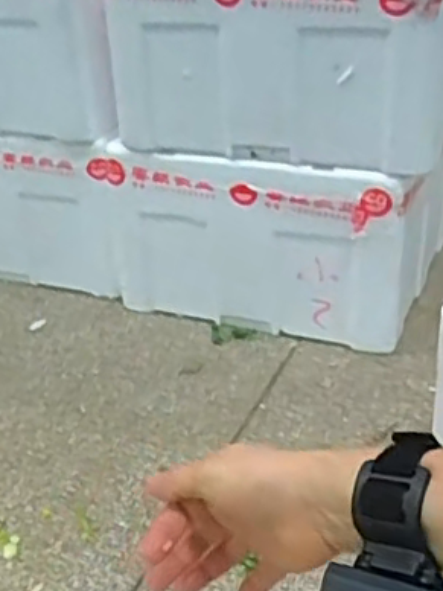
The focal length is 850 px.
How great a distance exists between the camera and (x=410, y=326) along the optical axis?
3.978ft

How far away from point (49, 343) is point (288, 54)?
0.539 metres

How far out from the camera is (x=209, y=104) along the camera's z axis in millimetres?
1090

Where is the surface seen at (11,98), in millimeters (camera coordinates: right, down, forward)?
(-311, -290, 1242)

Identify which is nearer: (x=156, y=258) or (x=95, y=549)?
(x=95, y=549)

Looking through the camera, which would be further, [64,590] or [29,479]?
[29,479]

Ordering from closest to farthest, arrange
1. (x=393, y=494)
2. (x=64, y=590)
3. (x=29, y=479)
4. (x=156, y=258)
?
(x=393, y=494) < (x=64, y=590) < (x=29, y=479) < (x=156, y=258)

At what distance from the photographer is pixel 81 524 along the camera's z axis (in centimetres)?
90.3

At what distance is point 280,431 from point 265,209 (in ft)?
0.974

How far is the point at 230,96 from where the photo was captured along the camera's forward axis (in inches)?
42.13

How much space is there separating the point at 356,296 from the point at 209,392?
236mm

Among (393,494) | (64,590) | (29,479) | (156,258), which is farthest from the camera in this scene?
(156,258)

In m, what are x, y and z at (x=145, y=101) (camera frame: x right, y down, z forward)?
(-0.103, -0.261, 1.141)

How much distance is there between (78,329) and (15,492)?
36.2cm

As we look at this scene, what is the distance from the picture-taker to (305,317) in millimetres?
1193

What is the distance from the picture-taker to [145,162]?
118.1 cm

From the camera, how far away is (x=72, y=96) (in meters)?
1.192

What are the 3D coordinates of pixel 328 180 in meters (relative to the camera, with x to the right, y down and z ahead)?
(0.132, -0.143, 1.067)

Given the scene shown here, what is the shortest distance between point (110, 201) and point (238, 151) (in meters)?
0.233

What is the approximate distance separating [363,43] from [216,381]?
46.3 cm

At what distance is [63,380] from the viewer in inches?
45.42

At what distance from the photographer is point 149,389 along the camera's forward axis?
3.710ft

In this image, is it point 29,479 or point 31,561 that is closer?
point 31,561
